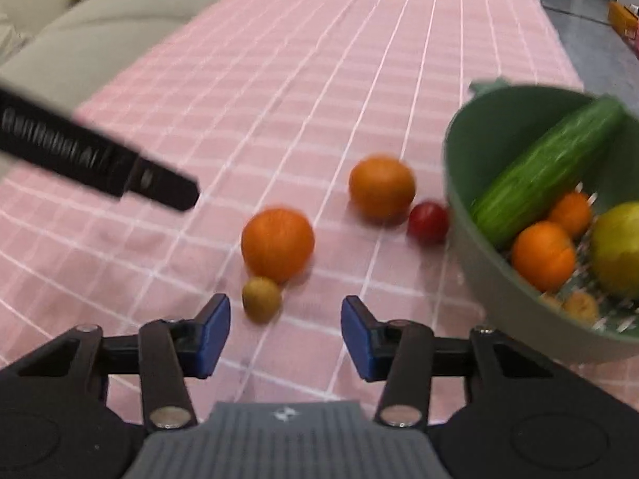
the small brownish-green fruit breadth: 0.027 meters.
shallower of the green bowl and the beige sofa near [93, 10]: The green bowl.
